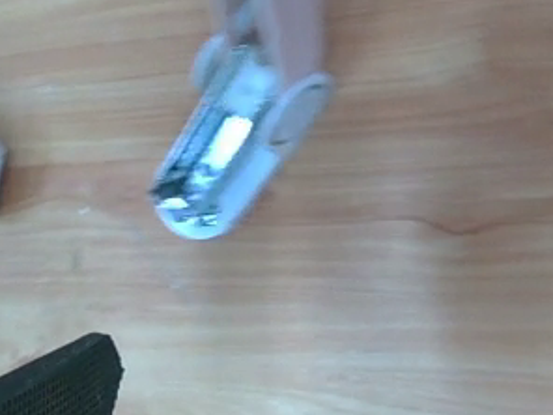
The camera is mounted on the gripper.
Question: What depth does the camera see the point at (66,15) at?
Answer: about 10.5 inches

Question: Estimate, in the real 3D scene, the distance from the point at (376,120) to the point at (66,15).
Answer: about 4.3 inches

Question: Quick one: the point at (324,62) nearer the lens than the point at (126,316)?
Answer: yes

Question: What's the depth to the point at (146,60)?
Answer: about 10.0 inches

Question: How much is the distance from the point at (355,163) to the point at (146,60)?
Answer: about 2.9 inches

